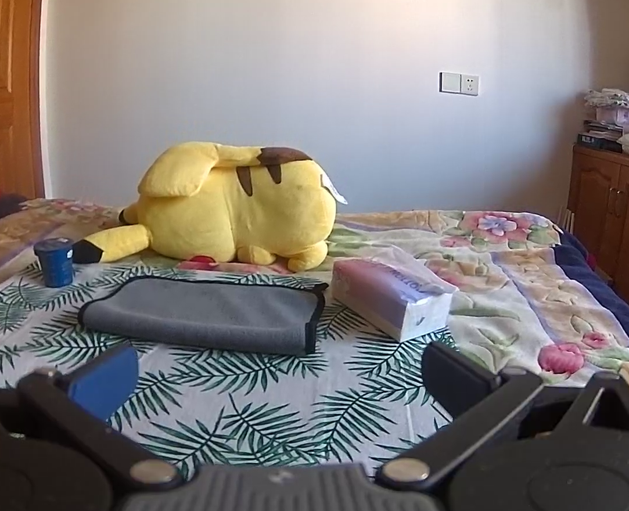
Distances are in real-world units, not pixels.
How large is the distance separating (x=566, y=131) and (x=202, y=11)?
1680mm

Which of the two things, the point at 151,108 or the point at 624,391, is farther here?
the point at 151,108

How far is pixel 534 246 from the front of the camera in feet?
3.010

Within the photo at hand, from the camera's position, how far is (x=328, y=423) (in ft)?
1.217

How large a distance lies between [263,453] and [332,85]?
160.0 centimetres

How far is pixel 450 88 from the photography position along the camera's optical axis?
1635 mm

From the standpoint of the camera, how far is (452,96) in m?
1.644

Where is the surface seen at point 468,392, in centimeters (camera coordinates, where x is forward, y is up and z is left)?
(10.2, -3.5, -4.0)

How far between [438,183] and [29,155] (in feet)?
6.191

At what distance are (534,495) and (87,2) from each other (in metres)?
2.225

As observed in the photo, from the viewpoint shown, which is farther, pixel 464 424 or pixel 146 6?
pixel 146 6

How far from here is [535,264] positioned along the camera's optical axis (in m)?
0.845

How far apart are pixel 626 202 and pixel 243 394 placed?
5.040 ft

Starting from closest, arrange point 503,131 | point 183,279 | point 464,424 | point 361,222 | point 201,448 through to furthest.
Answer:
point 464,424 → point 201,448 → point 183,279 → point 361,222 → point 503,131

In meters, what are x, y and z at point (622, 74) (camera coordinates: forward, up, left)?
(1.510, 0.834, -1.476)

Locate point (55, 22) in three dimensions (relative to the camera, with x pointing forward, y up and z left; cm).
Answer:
(158.6, 113.9, 124.2)

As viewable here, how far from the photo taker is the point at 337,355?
48.4 cm

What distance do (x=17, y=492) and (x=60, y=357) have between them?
451 millimetres

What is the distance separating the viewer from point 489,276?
77.1cm

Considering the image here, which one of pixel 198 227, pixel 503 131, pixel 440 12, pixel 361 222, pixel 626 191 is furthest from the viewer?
pixel 503 131

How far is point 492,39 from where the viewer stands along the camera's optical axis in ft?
5.081

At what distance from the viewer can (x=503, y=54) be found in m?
1.566

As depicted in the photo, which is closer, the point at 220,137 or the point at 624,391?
the point at 624,391
